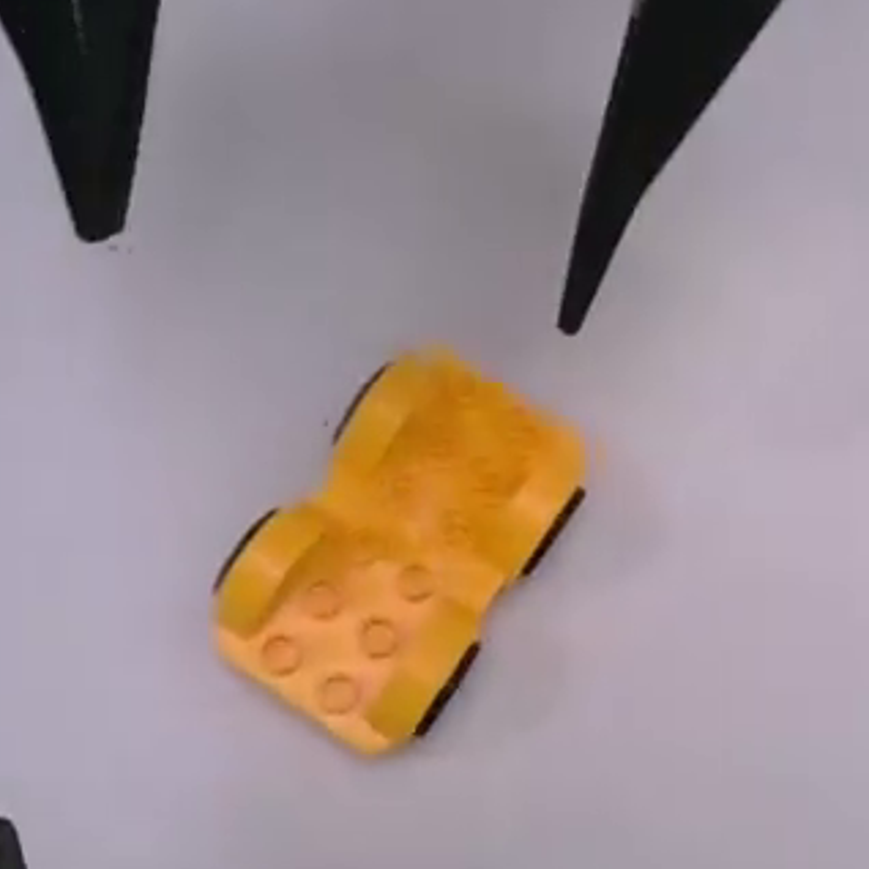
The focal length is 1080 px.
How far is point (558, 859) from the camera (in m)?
0.263
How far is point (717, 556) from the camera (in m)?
0.294
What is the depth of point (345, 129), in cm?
31.3
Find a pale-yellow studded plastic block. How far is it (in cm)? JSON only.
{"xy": [362, 591], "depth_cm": 25.4}
